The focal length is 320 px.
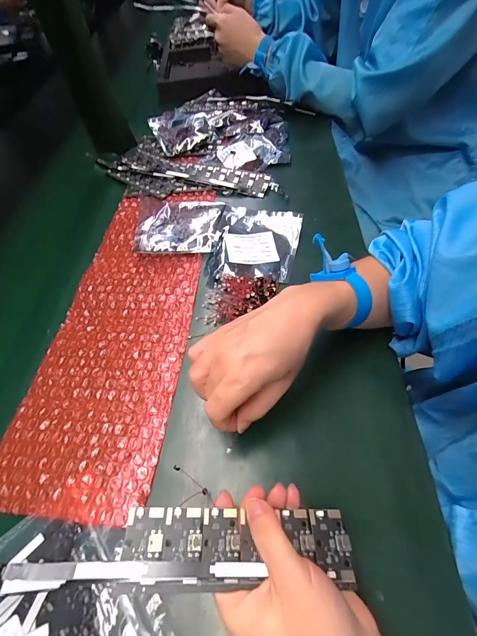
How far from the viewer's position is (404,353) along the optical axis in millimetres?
277

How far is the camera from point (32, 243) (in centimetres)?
53.3

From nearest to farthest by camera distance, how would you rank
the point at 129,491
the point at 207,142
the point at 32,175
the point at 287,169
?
1. the point at 129,491
2. the point at 287,169
3. the point at 207,142
4. the point at 32,175

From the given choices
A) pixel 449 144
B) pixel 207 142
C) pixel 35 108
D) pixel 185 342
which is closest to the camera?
pixel 185 342

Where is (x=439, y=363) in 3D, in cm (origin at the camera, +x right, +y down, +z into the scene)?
(14.7, 3.3, 23.0)

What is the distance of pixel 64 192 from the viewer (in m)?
0.51

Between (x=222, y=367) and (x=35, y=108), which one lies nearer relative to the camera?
(x=222, y=367)

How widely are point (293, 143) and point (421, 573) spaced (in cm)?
54.4

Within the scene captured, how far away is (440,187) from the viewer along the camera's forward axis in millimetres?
682

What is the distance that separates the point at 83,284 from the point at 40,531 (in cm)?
24.0

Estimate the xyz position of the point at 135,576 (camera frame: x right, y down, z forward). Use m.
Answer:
(-0.055, 0.138, 0.168)

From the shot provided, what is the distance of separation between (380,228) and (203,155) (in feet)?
1.39

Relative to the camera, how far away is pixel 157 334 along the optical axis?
1.062 feet

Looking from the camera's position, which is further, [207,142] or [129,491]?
[207,142]

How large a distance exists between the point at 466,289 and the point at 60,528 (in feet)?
1.08

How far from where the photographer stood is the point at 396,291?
250 millimetres

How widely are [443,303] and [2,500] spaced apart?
35.7 centimetres

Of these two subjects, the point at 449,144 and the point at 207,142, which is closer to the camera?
the point at 207,142

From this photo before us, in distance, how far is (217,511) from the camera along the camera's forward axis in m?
0.20

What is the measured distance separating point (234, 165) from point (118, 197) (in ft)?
0.59

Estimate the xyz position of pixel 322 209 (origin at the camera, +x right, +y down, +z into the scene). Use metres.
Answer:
(0.111, -0.142, 0.415)

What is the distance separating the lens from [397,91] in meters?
0.51

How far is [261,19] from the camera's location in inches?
26.94
